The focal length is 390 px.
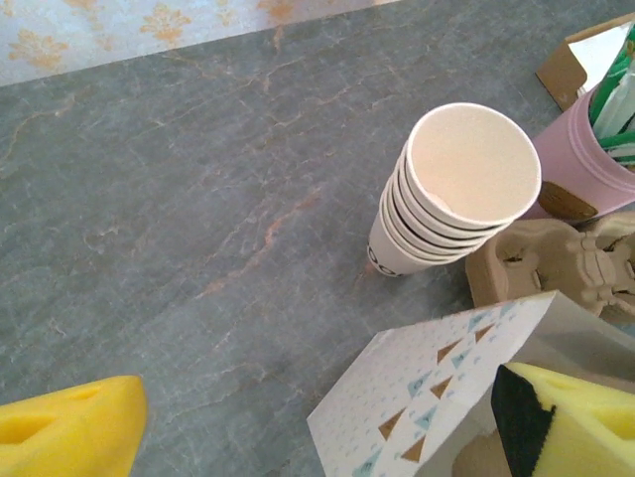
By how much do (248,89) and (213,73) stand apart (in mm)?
50

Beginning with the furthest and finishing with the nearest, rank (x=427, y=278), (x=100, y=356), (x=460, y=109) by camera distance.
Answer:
(x=427, y=278) > (x=100, y=356) > (x=460, y=109)

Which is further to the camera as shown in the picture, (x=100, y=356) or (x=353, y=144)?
(x=353, y=144)

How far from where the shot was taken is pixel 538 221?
1.214ft

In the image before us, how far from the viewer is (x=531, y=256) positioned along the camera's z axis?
40.0cm

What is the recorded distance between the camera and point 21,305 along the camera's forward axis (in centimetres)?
38.2

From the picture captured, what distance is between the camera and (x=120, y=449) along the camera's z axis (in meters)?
0.083

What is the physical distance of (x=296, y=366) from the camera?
0.387 meters

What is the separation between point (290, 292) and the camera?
40.9cm

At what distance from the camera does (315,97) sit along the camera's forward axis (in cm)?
48.9

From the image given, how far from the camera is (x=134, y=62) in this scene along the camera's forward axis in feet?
1.583

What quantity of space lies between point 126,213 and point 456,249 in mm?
338

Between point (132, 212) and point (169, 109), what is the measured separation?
0.135 metres

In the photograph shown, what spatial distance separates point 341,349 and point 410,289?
98 mm

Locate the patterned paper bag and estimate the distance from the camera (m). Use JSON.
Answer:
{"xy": [427, 398], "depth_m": 0.165}

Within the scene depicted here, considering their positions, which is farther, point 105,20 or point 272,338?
point 105,20

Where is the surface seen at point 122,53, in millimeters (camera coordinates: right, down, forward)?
(-233, -228, 475)

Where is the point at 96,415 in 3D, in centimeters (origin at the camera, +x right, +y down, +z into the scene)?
(-4.2, 3.4, 7.6)
